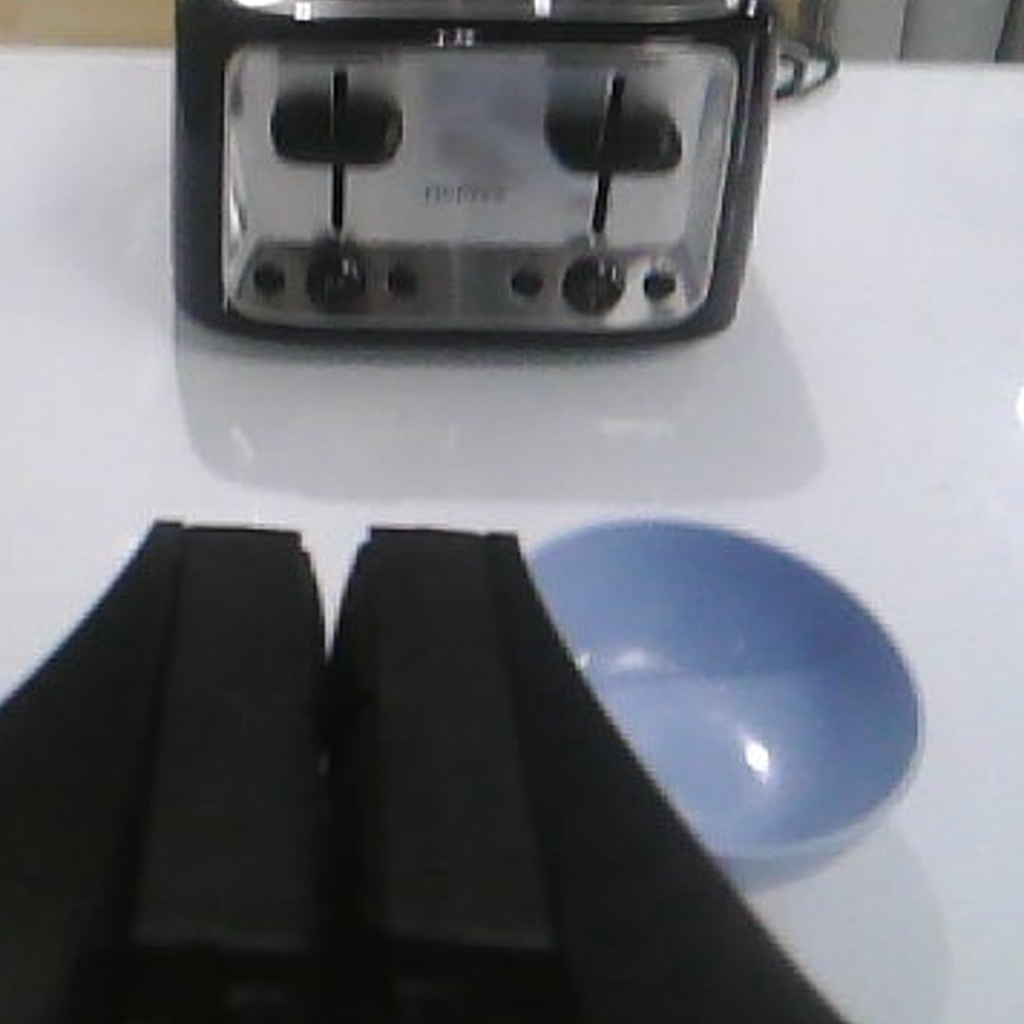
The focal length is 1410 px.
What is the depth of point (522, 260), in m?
0.624
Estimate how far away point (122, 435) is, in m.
0.611
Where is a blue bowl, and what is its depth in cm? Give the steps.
Pixel: (746, 674)
Endpoints: (634, 521), (861, 829)
Span in pixels = sqrt((861 - 634)^2 + (829 - 521)^2) = 383 px
Actual span: about 12.3 cm
Distance = focal length * actual span / span in pixels = 1410 * 12.3 / 383 = 45.3 cm
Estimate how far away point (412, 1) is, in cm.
57.4
